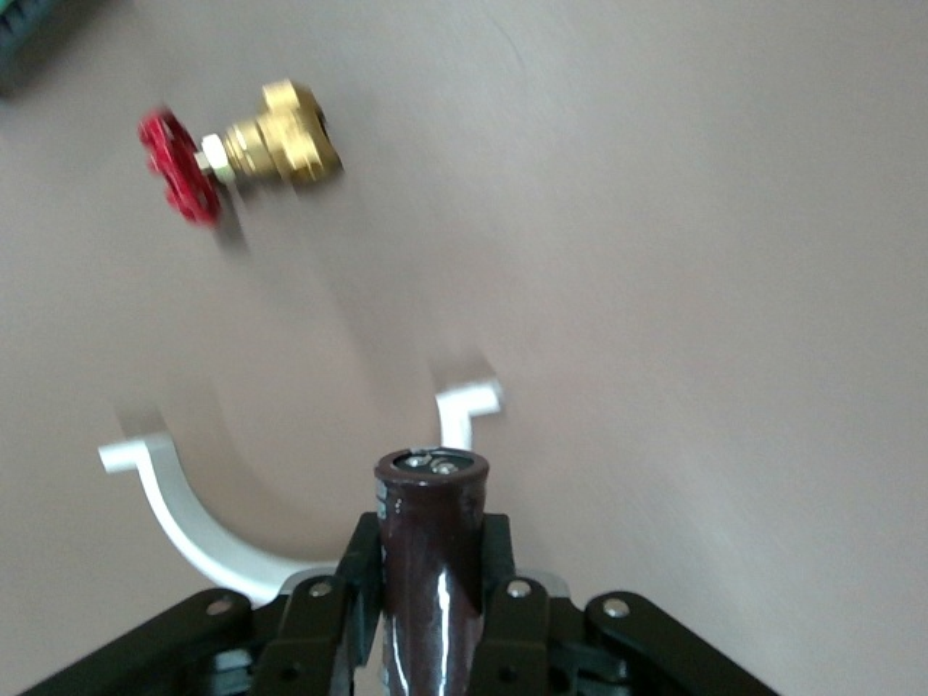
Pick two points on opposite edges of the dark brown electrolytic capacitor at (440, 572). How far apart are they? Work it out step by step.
Physical size ~ 2.4 cm
Edge pixels: (383, 572), (480, 572)
Size in the image = 480 - 383 = 97 px
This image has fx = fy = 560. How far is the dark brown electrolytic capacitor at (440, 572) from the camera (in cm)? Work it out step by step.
Depth = focal length * physical size / size in the image = 560 * 2.4 / 97 = 13.9 cm
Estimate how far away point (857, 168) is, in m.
0.240
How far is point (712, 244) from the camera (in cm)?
25.1
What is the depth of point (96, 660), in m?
0.097
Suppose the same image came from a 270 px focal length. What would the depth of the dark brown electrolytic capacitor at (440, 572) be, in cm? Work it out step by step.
Depth = focal length * physical size / size in the image = 270 * 2.4 / 97 = 6.7 cm
